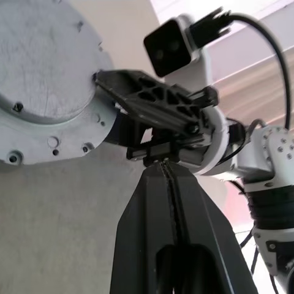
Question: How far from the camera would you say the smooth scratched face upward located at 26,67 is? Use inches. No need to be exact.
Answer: Roughly 4 in.

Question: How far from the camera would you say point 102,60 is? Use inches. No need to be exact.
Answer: Roughly 5 in.

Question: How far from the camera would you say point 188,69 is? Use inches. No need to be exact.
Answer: Roughly 8 in.

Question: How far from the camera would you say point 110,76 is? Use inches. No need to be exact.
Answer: Roughly 5 in.

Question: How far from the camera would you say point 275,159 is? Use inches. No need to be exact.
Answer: Roughly 9 in.

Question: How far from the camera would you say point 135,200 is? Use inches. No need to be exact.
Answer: Roughly 3 in.

